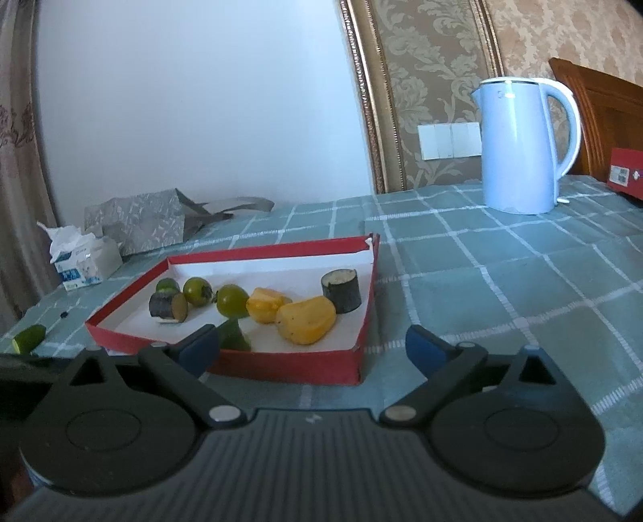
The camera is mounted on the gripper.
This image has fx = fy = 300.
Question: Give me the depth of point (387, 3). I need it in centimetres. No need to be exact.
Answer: Approximately 53 centimetres

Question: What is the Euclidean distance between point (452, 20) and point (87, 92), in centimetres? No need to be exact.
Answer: Approximately 119 centimetres

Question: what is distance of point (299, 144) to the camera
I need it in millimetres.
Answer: Approximately 777 millimetres

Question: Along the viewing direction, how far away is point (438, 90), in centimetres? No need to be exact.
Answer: Approximately 61 centimetres

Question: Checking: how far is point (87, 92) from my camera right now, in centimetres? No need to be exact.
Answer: Approximately 73 centimetres

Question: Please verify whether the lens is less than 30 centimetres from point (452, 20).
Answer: No

